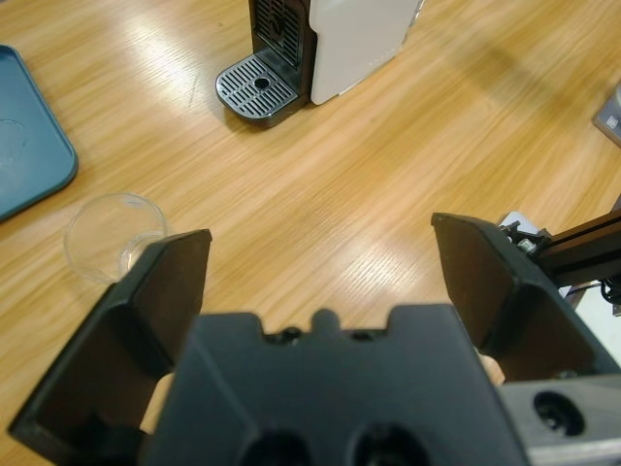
<question>So is the spot at pixel <212, 158> further from the camera than 0.27 meters, would you say? Yes or no?</question>
<answer>Yes</answer>
<question>So is the white coffee machine at <344, 39> further from the camera than 0.39 meters, would you say? Yes or no?</question>
<answer>No</answer>
<question>So is the teal tray at <25, 147> further from the camera than 0.1 meters, would you say? Yes or no?</question>
<answer>Yes</answer>
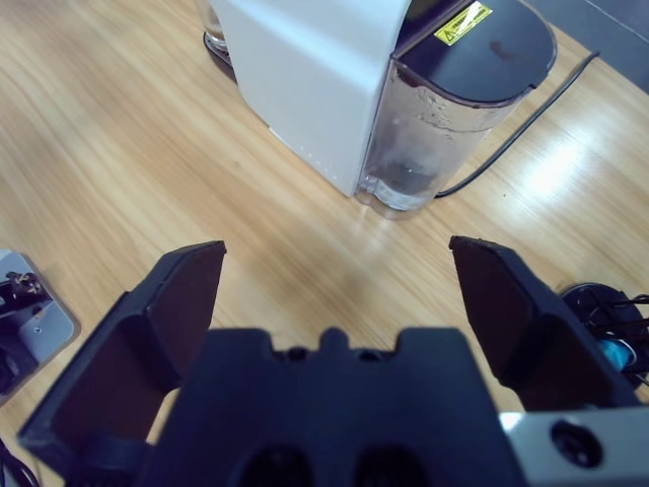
<question>So is the spot at pixel <19, 263> further from the camera than 0.42 meters, would you say? Yes or no?</question>
<answer>No</answer>
<question>So is the spot at pixel <12, 400> further from the camera than 0.2 meters, would you say? Yes or no?</question>
<answer>Yes</answer>
<question>So is the spot at pixel <98, 256> further from the camera than 0.1 meters, would you say? Yes or no?</question>
<answer>Yes</answer>
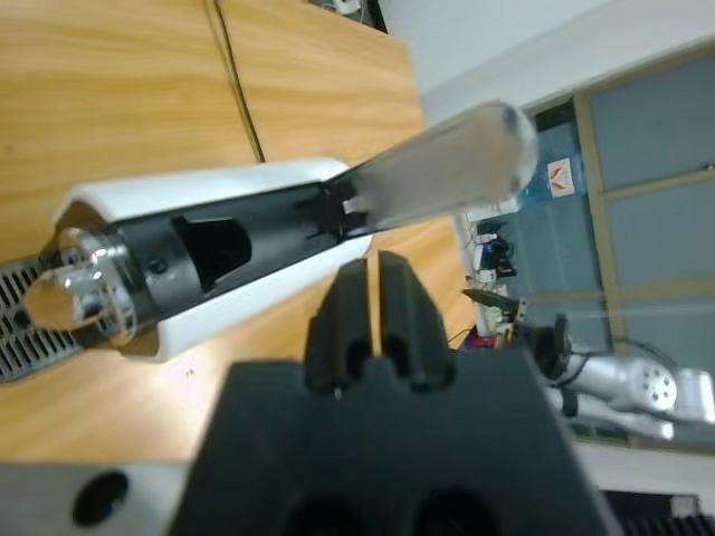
<question>So is the spot at pixel <250, 256> further from the camera than 0.4 meters, would you say? Yes or no?</question>
<answer>No</answer>
<question>So is the spot at pixel <206, 246> further from the camera than 0.078 meters, would you say? Yes or no?</question>
<answer>Yes</answer>
<question>So is the spot at pixel <431, 40> further from the camera than 1.2 meters, would you say? Yes or no?</question>
<answer>Yes</answer>
